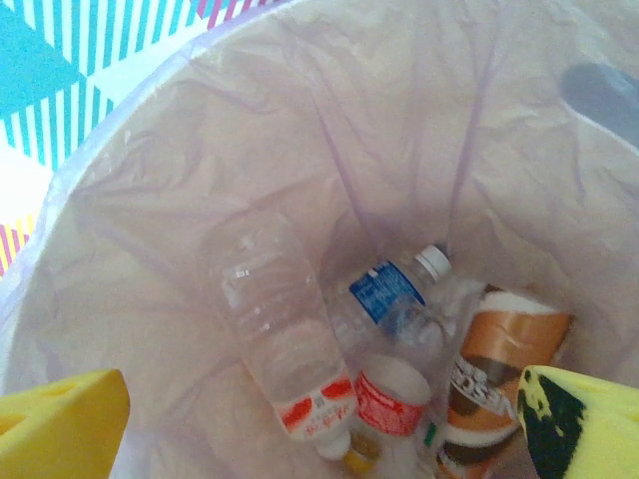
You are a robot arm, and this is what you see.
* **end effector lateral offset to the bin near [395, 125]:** 41 millimeters to the right
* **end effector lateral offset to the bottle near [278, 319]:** 25 millimeters to the left
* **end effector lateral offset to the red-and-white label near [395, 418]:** 59 millimeters to the right
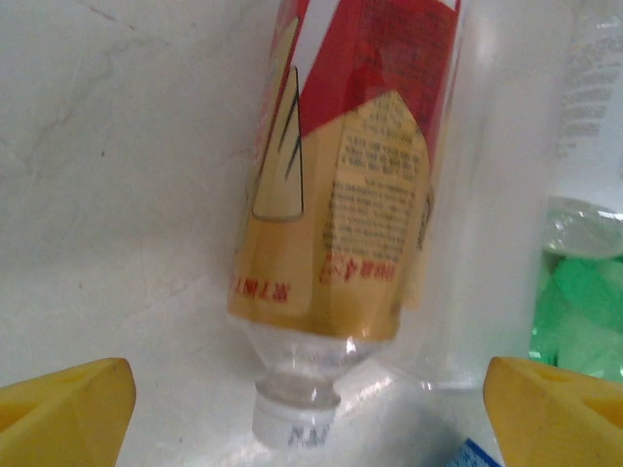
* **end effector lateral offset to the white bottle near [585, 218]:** 128 millimeters to the right
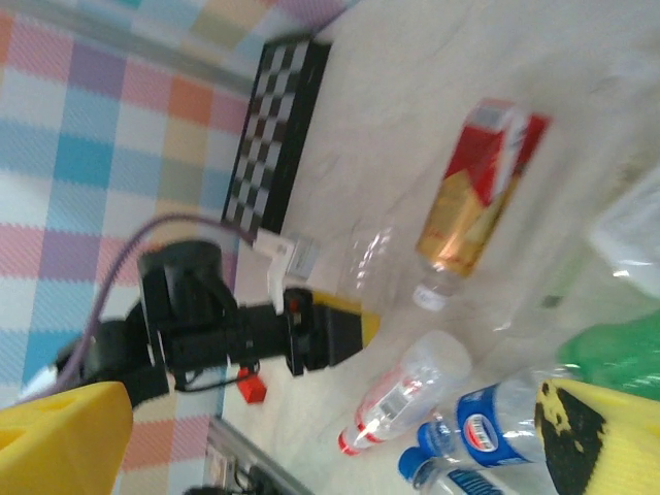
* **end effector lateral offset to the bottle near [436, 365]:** 91 millimeters to the right
